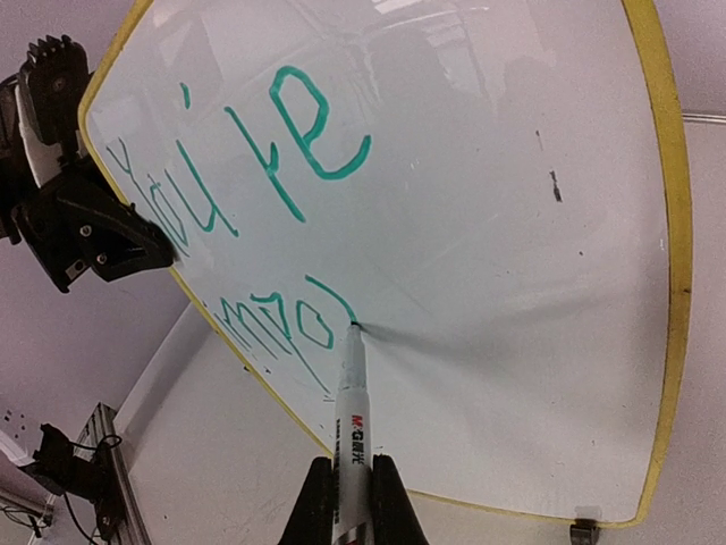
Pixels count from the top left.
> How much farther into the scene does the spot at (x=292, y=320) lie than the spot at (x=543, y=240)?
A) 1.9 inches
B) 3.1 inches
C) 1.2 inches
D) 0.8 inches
B
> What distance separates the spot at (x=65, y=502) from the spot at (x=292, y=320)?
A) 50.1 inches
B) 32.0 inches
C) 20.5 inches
B
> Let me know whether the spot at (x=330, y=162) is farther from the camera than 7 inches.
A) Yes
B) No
B
